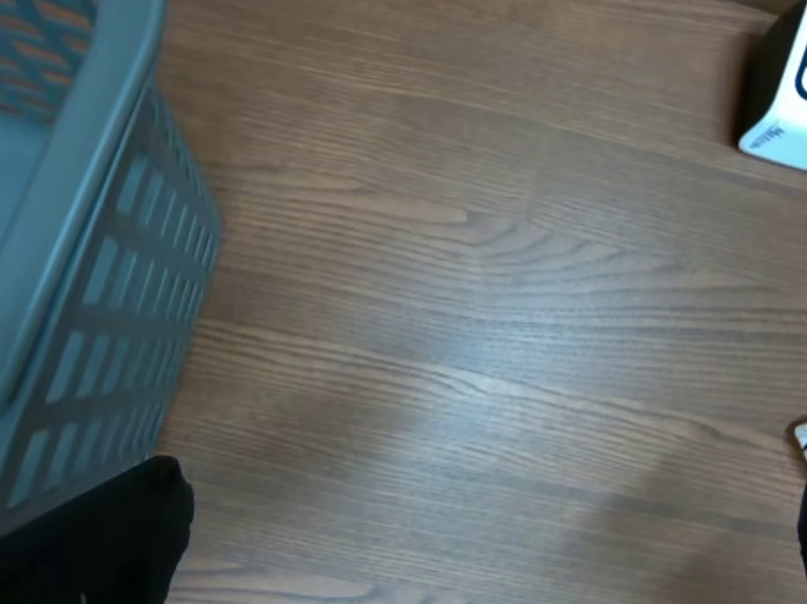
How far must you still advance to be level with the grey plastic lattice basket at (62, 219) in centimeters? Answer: Roughly 8.1 cm.
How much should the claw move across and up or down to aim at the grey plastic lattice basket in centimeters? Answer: Left 11.4 cm; up 1.9 cm.
